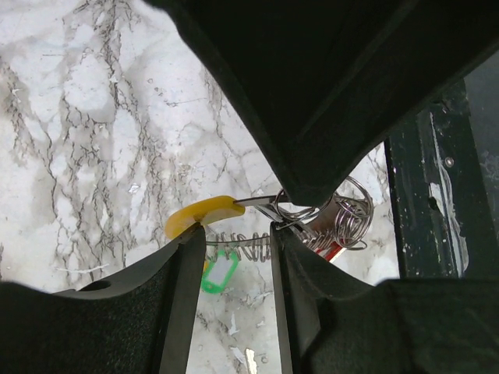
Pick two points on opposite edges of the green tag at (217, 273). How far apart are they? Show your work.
Actual span ≈ 3.5 cm
Edges: (208, 292), (226, 258)
Apparent span = sqrt((226 - 208)^2 + (292 - 258)^2) = 38 px
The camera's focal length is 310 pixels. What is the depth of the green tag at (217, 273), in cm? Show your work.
Depth = focal length * actual span / apparent span = 310 * 3.5 / 38 = 28.6 cm
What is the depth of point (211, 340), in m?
0.267
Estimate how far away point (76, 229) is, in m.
0.271
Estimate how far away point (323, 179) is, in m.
0.098
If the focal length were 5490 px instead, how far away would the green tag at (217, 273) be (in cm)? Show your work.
Depth = focal length * actual span / apparent span = 5490 * 3.5 / 38 = 505.7 cm
